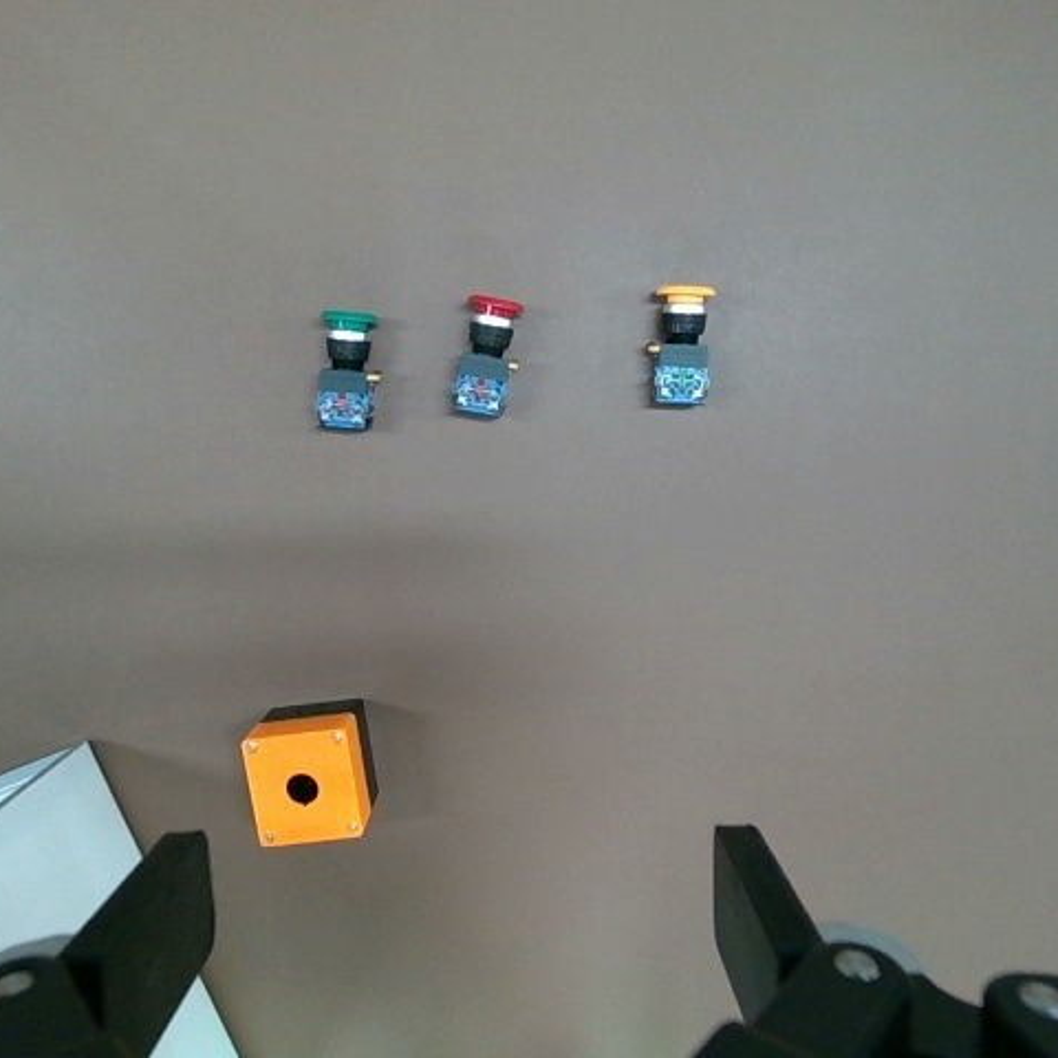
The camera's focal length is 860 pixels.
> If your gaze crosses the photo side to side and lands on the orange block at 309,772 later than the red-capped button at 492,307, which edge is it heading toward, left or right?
left
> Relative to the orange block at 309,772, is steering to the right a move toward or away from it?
away from
